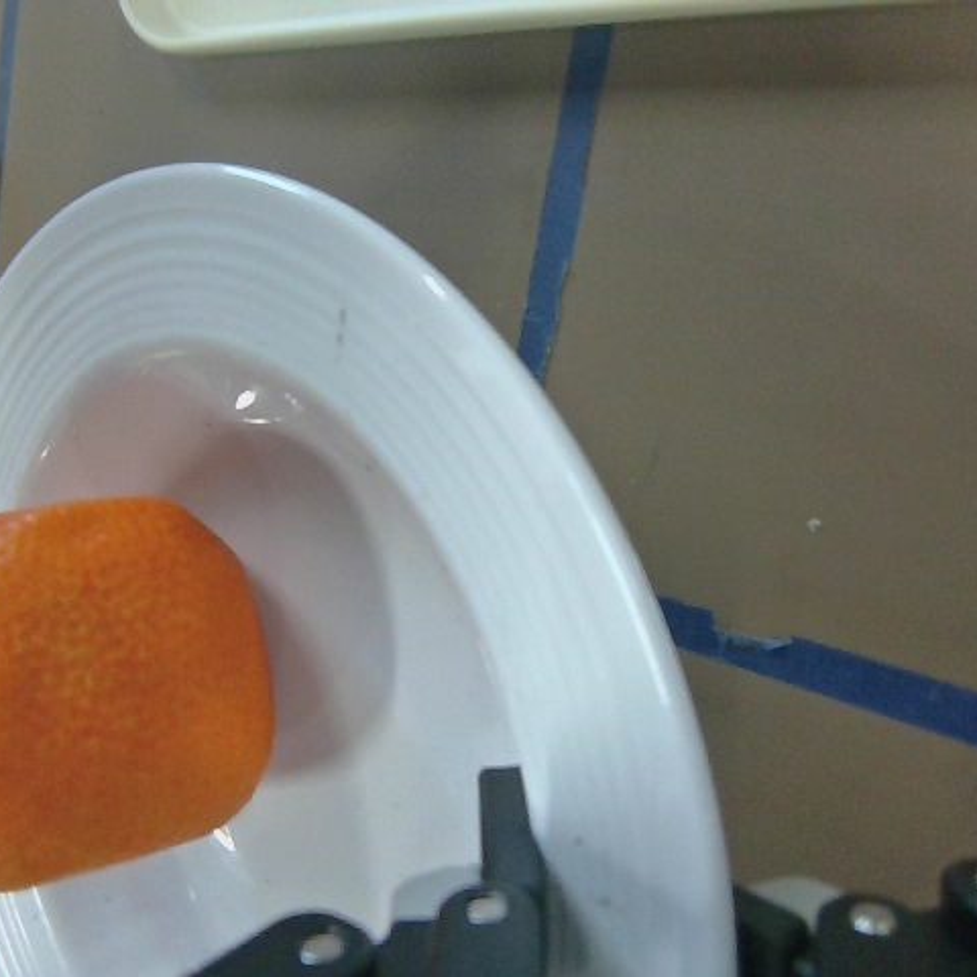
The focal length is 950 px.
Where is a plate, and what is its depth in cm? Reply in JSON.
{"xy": [212, 340], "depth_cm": 16.3}
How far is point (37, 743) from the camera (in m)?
0.160
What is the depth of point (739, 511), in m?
0.195
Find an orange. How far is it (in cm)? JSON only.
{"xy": [72, 666], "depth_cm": 16.6}
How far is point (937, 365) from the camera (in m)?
0.174
